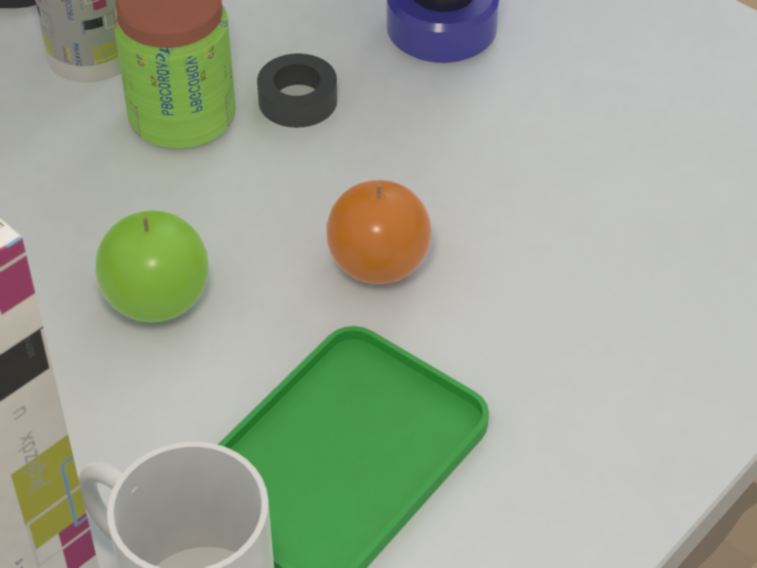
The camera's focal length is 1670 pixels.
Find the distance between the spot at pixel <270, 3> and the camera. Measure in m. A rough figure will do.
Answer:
1.21 metres
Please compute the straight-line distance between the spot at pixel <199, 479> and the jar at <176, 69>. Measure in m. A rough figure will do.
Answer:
0.31 metres
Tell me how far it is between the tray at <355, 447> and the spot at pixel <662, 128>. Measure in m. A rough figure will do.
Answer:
0.33 metres
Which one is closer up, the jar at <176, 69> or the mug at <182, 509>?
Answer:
The mug
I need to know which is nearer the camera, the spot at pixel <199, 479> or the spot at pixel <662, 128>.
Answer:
The spot at pixel <199, 479>
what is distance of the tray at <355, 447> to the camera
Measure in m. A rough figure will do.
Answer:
0.94 metres
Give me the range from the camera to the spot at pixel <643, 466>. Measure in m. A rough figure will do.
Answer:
0.94 metres
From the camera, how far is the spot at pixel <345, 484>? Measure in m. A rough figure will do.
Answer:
0.93 metres
